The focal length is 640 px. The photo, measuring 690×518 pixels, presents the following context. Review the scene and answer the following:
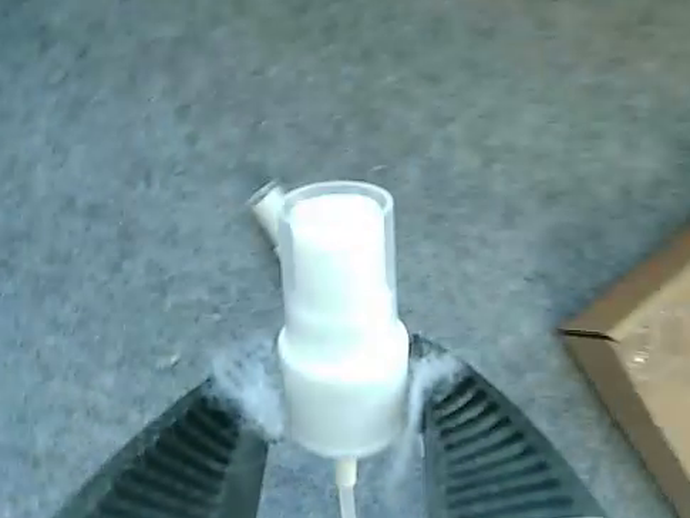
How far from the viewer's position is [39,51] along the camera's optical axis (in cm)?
27.9

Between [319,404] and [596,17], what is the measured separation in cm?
30.7

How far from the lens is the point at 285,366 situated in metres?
0.11

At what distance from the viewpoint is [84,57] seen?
0.28 metres

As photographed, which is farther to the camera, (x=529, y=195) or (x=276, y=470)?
(x=529, y=195)

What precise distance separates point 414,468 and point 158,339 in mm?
136

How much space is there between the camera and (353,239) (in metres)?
0.10

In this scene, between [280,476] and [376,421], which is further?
[280,476]

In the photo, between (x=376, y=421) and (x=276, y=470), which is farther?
(x=276, y=470)

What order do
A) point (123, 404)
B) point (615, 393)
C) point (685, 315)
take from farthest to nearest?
point (685, 315)
point (615, 393)
point (123, 404)

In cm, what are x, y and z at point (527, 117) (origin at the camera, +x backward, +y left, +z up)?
(-32.9, -9.2, 7.1)

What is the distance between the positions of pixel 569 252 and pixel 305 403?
257 mm

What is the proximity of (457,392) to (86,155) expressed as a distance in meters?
0.23

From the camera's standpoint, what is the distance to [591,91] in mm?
337

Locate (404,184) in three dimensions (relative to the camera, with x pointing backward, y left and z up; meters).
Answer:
(-0.314, -0.029, 0.036)

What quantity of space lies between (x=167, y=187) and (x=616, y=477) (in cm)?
26.5

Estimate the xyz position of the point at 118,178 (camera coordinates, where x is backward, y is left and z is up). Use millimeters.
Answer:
(-285, 101, 36)

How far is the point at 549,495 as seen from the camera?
0.09m

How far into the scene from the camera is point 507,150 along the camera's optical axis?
32.6 cm

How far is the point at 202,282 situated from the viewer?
11.46 inches

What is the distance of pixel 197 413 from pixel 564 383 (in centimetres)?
26.4

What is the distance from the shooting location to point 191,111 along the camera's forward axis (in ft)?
0.96

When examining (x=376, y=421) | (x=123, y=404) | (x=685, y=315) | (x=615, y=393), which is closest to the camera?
(x=376, y=421)
